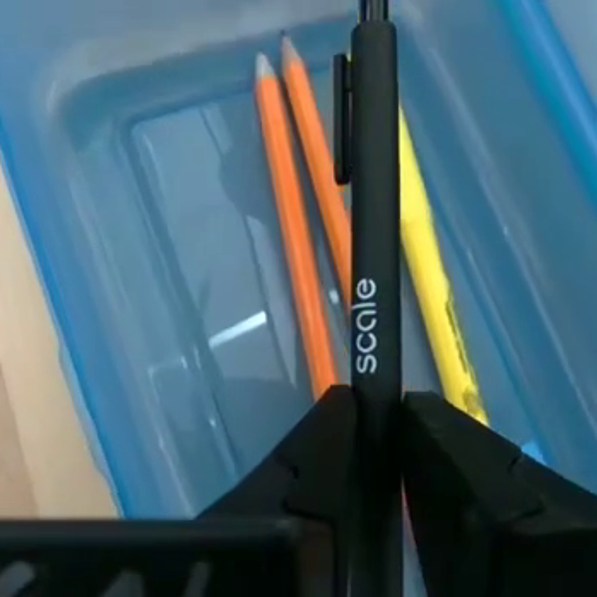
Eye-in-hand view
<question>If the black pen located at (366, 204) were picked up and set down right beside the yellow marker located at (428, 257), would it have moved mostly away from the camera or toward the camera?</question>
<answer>Away from the camera</answer>
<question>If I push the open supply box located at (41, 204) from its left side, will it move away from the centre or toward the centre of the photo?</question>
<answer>Toward the centre</answer>
